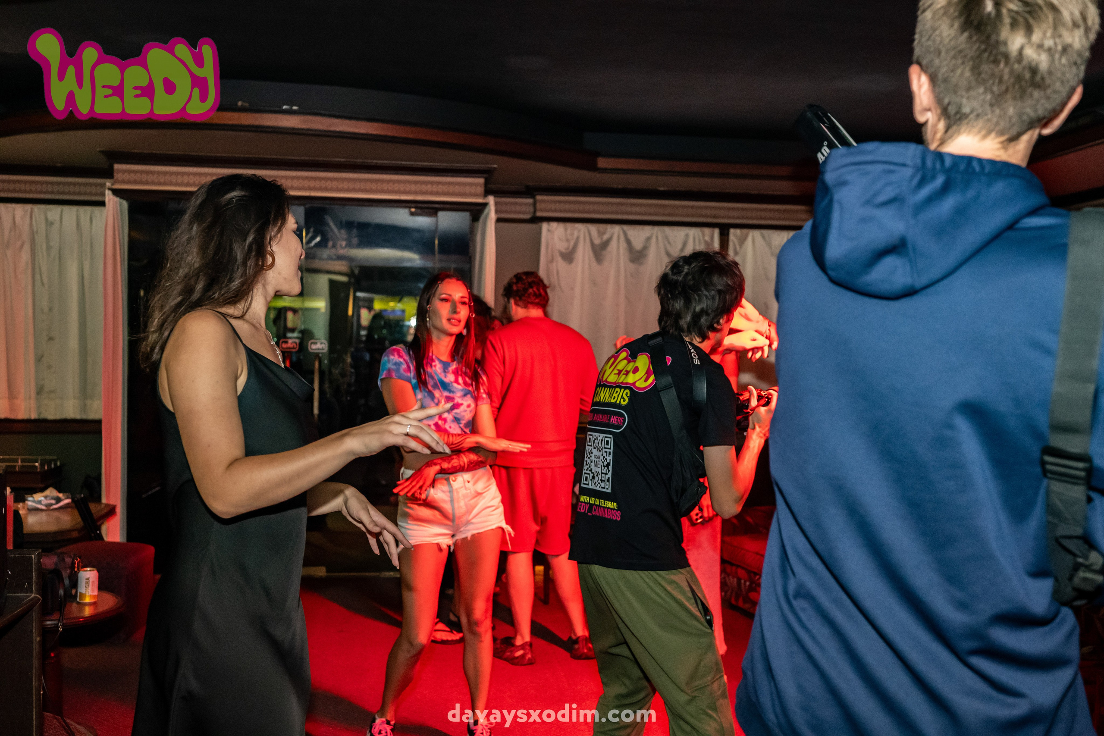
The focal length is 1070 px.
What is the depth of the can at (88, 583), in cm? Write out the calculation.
Opposite edges: (87, 567), (87, 603)
Actual size ≈ 13.3 cm
Size in the image = 603 - 567 = 36 px
Distance from the camera = focal length · actual size / size in the image = 1070 · 13.3 / 36 = 395.3 cm
